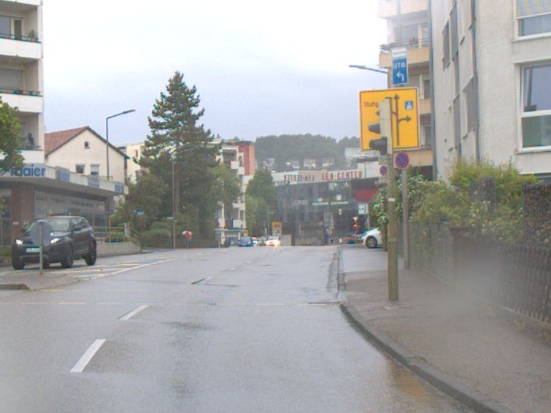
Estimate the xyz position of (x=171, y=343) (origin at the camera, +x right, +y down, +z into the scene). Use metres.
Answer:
(-1.25, 1.55, 14.01)

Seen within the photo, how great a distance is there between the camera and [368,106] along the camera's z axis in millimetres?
30376

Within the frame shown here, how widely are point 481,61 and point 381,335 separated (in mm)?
20525

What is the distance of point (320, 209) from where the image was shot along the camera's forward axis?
30352 mm

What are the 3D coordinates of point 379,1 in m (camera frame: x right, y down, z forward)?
(5.98, -11.37, 69.21)

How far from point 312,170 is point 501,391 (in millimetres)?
20968

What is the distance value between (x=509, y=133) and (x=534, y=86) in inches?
163

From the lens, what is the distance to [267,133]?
30402 mm

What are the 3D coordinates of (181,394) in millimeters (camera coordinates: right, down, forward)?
(-812, 1537, 10095)

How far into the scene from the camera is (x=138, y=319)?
57.2 feet

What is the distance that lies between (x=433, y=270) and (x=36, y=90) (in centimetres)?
4041

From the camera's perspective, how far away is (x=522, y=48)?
3230 centimetres

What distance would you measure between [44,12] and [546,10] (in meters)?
37.2

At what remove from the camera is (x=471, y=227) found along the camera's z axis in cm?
2066

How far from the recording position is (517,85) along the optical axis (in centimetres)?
3245

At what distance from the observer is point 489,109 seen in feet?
108

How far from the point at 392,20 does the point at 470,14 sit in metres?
34.2

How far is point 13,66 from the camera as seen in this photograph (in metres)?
63.2
